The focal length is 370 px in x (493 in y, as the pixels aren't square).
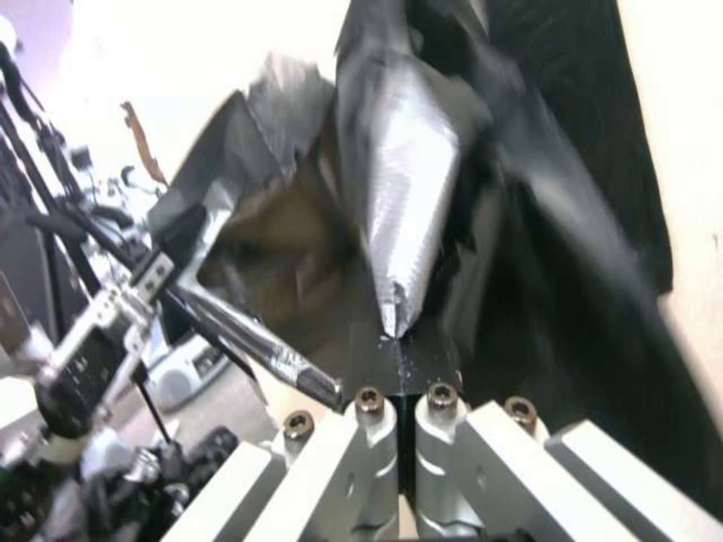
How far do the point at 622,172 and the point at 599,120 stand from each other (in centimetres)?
4.4

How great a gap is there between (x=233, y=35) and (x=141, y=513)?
28.58 inches

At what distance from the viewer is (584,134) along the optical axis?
337 mm

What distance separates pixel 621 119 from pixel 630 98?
1.4cm

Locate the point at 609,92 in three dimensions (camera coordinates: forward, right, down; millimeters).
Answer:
(318, 217, -117)

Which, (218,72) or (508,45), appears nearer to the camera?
(508,45)

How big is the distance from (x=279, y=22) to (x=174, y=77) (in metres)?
0.238

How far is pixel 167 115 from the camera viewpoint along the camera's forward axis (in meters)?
0.640

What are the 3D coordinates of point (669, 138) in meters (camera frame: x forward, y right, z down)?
(0.334, 0.283, -0.092)

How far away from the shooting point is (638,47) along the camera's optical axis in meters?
0.319

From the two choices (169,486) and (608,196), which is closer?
(608,196)

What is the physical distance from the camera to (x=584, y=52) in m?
0.313

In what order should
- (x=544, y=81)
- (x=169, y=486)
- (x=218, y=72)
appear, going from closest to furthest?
(x=544, y=81) → (x=218, y=72) → (x=169, y=486)

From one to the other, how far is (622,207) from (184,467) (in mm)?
943

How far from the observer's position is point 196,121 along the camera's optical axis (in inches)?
24.02

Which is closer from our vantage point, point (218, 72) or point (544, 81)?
point (544, 81)

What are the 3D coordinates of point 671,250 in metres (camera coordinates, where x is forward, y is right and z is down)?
(0.368, 0.314, -0.016)

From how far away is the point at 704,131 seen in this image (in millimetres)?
321

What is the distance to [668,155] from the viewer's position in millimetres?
339

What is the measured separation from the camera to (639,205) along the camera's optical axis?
34.4 centimetres

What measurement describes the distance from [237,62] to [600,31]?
1.439ft

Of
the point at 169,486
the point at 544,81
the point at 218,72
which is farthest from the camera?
the point at 169,486

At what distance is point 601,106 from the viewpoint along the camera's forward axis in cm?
32.4
